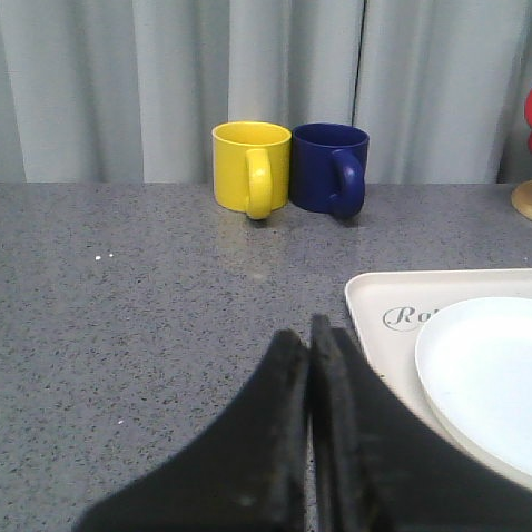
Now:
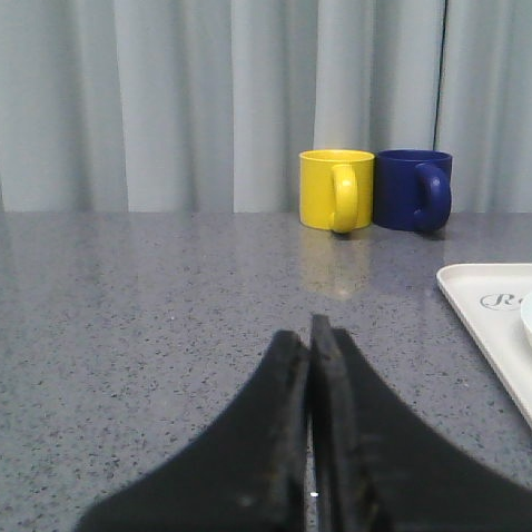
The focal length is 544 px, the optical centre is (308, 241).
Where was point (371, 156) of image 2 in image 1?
[287, 135]
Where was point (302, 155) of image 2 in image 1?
[215, 132]
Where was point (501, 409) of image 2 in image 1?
hidden
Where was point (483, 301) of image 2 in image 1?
[385, 317]
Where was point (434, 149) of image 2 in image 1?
[352, 123]
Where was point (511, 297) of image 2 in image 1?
[412, 312]
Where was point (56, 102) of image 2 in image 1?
out of view
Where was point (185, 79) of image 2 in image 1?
[80, 38]
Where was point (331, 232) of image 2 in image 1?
[245, 215]
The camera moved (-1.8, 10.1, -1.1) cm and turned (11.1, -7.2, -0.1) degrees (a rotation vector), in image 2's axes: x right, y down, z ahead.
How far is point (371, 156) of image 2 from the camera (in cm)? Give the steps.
In image 1: (287, 135)
Lens distortion: small
With the camera's turn undone = (287, 135) rotated by (-11.1, 7.2, 0.1) degrees = (356, 242)
Parallax in y = 242 - 156 = 86 px
Pixels from centre = 242 - 241 = 1 px
Depth = (focal length × move down - pixels from centre × move ahead) / parallax = (544 × 10.1 - 1 × (-1.1)) / 86 = (5494.4 - (-1.1)) / 86 = 5495.5 / 86 = 63.9 cm
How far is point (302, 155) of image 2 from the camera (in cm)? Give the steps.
In image 1: (215, 132)
Lens distortion: small
With the camera's turn undone = (215, 132) rotated by (-11.1, 7.2, 0.1) degrees = (286, 240)
Parallax in y = 240 - 155 = 85 px
Pixels from centre = 240 - 241 = -1 px
Depth = (focal length × move down - pixels from centre × move ahead) / parallax = (544 × 10.1 - (-1) × (-1.1)) / 85 = (5494.4 - 1.1) / 85 = 5493.3 / 85 = 64.6 cm
